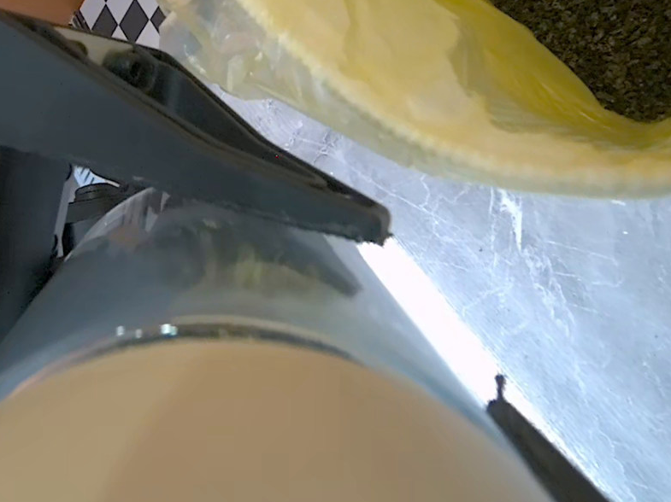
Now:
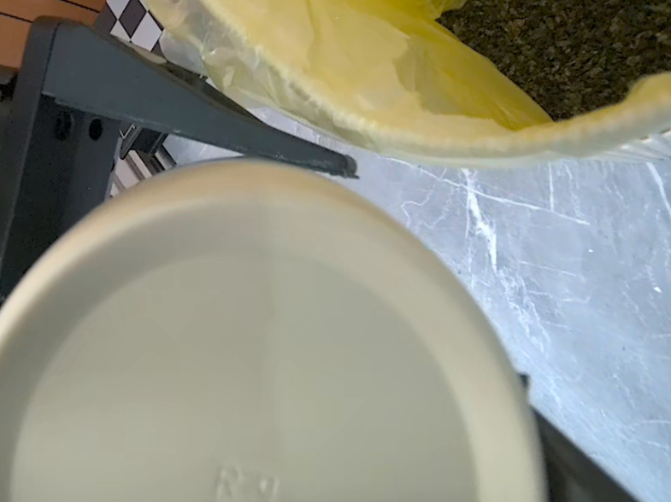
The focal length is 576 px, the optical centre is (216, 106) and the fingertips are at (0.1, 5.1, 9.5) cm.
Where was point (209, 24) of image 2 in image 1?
[223, 4]
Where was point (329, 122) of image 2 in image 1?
[372, 133]
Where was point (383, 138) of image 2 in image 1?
[441, 158]
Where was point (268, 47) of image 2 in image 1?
[295, 36]
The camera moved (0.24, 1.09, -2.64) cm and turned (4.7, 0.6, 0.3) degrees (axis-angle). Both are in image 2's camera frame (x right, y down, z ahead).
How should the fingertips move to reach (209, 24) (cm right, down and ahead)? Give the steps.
Same point in image 1: (223, 4)
Lens distortion: small
Without the rotation = (223, 4) rotated by (-4.7, -0.6, -0.3) degrees = (217, 52)
Shift in y = 52 - 24 = 28 px
Pixels from centre = 52 - 106 = -54 px
Depth = (focal length * move down - pixels from centre * move ahead) / shift = (576 * 1.09 - (-54) * (-2.64)) / 28 = (627.84 - 142.56) / 28 = 485.28 / 28 = 17.3 cm
Right of the camera: about -0.2 cm
Down from the camera: about -2.3 cm
From the fingertips = (right, down, depth) - fingertips = (-0.2, -2.3, 17.3) - (0.1, 5.1, 9.5) = (-0.3, -7.4, 7.8) cm
Between the fingers? no
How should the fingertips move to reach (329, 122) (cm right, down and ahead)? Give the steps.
Same point in image 1: (372, 133)
Lens distortion: small
Without the rotation = (372, 133) rotated by (-4.7, -0.6, -0.3) degrees = (367, 180)
Shift in y = 180 - 122 = 58 px
Pixels from centre = 180 - 106 = 74 px
Depth = (focal length * move down - pixels from centre * move ahead) / shift = (576 * 1.09 - 74 * (-2.64)) / 58 = (627.84 - (-195.36)) / 58 = 823.2 / 58 = 14.2 cm
Right of the camera = (x - centre x) * depth / focal length = (329 - 216) * 14.2 / 576 = 2.8 cm
Down from the camera = (y - centre y) * depth / focal length = (122 - 106) * 14.2 / 576 = 0.4 cm
From the fingertips = (right, down, depth) - fingertips = (2.8, 0.4, 14.2) - (0.1, 5.1, 9.5) = (2.7, -4.7, 4.7) cm
Between the fingers? no
